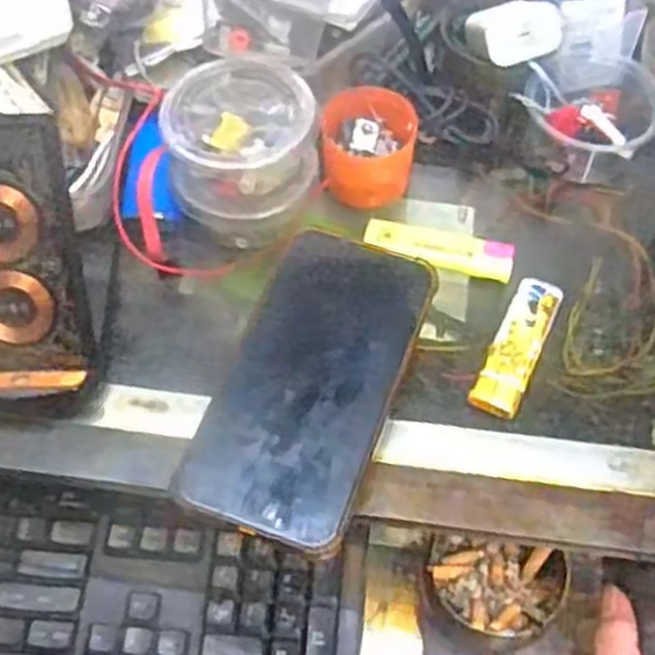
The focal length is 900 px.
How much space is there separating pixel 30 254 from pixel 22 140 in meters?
0.056

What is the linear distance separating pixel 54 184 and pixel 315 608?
0.270 m

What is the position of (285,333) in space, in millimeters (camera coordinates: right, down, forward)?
(-20, 3, 437)

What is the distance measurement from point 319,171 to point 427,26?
0.409ft

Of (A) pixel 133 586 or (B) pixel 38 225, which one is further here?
(A) pixel 133 586

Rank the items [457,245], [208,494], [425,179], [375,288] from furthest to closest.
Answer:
[425,179]
[457,245]
[375,288]
[208,494]

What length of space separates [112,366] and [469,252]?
202mm

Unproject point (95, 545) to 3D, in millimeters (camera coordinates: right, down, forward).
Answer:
(-137, 129, 533)

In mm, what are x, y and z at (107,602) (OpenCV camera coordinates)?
(-126, 158, 518)

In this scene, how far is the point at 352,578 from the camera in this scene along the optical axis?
528 millimetres

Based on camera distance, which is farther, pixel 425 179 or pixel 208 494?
pixel 425 179

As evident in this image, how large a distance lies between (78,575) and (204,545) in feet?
0.245

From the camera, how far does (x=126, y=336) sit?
489 millimetres

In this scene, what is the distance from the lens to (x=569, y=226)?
0.599 metres

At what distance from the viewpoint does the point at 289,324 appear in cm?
43.9

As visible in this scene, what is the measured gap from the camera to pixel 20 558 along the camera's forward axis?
1.733 feet

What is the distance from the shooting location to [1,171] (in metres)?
0.411

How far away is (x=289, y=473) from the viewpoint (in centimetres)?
40.3

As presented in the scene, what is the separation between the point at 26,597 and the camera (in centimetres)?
52.0

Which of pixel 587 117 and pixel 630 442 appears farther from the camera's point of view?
pixel 587 117

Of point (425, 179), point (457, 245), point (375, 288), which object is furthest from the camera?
point (425, 179)

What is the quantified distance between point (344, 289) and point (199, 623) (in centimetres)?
21.0

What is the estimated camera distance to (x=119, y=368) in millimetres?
482
